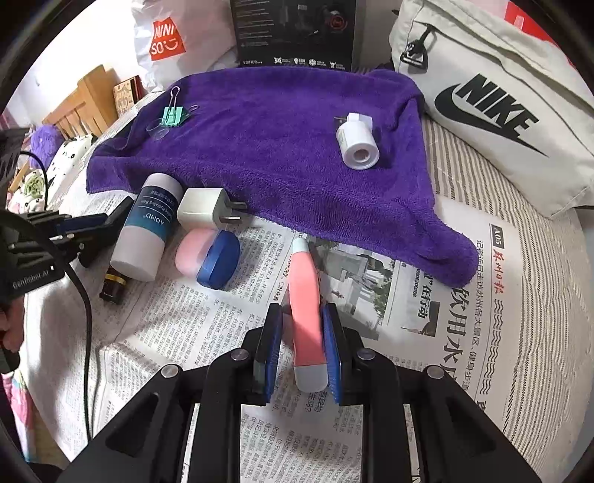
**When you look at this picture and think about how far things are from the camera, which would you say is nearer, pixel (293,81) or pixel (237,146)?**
pixel (237,146)

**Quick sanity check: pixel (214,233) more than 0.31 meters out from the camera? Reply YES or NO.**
NO

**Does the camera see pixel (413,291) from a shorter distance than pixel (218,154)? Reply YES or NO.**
YES

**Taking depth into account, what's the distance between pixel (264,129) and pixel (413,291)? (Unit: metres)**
0.194 meters

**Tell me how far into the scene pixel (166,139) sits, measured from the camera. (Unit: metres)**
0.210 meters

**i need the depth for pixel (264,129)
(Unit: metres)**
0.201 meters

